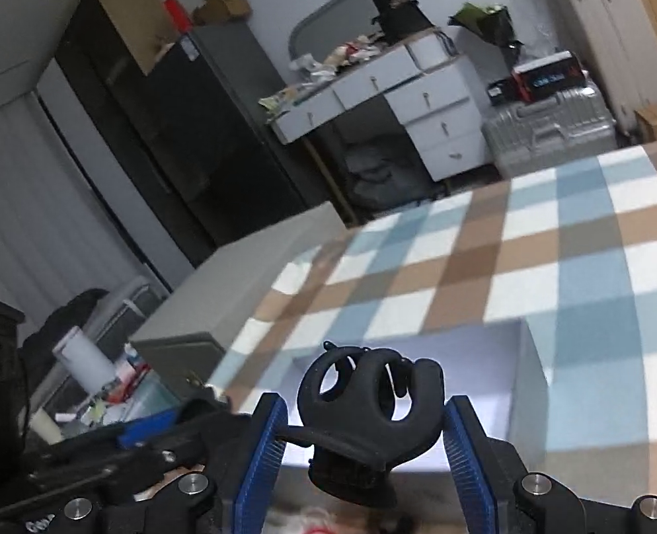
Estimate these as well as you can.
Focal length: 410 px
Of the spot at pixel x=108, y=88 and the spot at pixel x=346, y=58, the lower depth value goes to the spot at pixel x=346, y=58.
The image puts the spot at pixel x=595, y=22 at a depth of 1.04 metres.
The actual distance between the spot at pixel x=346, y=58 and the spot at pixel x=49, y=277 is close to 2.87 metres.
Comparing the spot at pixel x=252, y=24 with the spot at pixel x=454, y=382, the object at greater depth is the spot at pixel x=252, y=24.
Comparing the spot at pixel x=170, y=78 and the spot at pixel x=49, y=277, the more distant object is the spot at pixel x=49, y=277.
